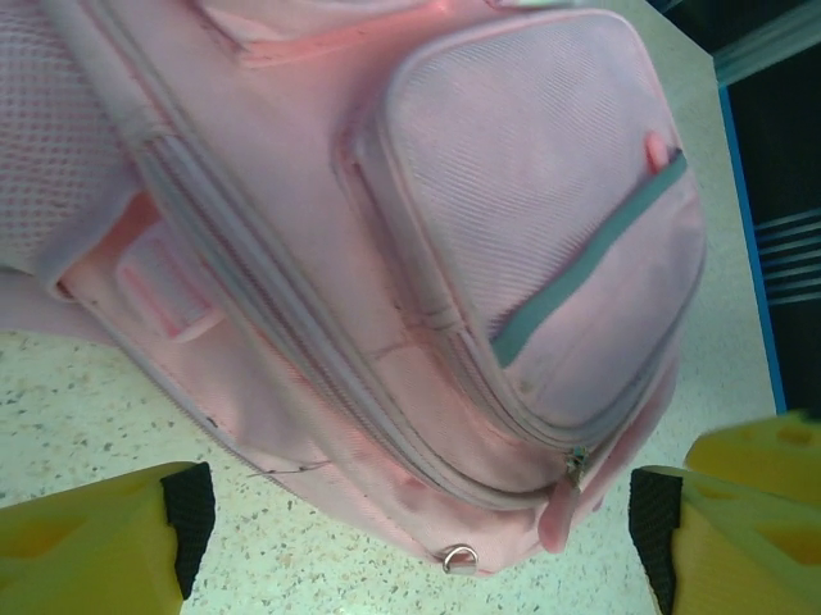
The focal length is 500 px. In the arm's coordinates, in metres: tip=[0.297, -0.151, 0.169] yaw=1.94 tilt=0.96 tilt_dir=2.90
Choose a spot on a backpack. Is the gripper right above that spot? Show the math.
Backpack: pixel (389, 233)
Going straight down, the gripper lands at: (348, 481)
Offset right in the image: about 0.017 m
Offset up in the image: about 0.068 m
Image right, in the arm's axes = (cos(yaw), sin(yaw)) = (cos(1.94), sin(1.94)) = (-0.361, 0.933)
Image up, in the arm's axes = (-sin(yaw), cos(yaw)) = (-0.933, -0.361)
Move = offset right * image right + offset up * image up = 0.017 * (-0.361, 0.933) + 0.068 * (-0.933, -0.361) = (-0.070, -0.009) m
New position = tip + move = (0.297, -0.151) + (-0.070, -0.009) = (0.227, -0.160) m
Distance to move = sqrt((-0.070)^2 + (-0.009)^2) = 0.071 m
Lined up (within 0.02 m)? 0.071 >= 0.02, so no
